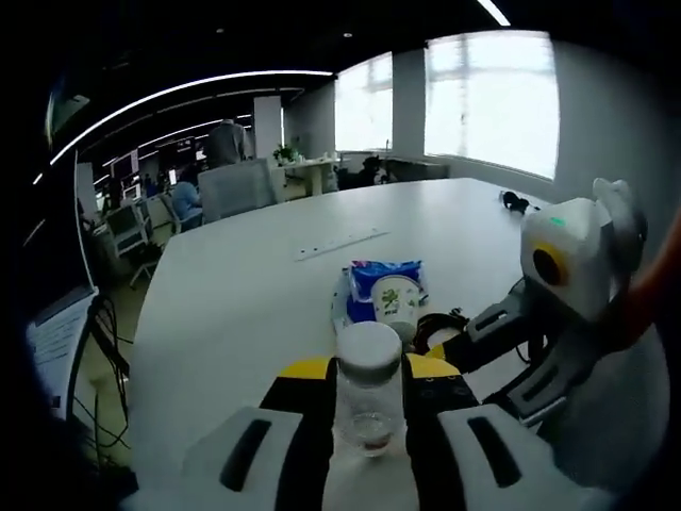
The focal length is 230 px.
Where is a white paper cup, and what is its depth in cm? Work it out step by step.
Location: (394, 292)
Edges: (375, 311), (417, 311)
Size in pixels = 417 - 375 = 42 px
Real size ≈ 5.7 cm
Depth = focal length * real size / size in pixels = 230 * 5.7 / 42 = 31.2 cm
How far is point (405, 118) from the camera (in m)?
2.655
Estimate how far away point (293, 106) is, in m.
4.945
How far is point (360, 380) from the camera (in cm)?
10.5
